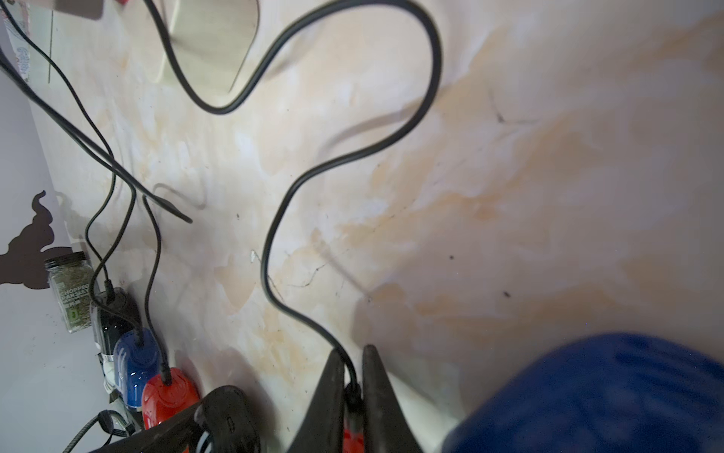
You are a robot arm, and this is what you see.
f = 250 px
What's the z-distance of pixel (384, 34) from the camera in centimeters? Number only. 7.5
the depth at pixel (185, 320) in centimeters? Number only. 21.2
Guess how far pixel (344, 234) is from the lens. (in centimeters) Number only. 9.9
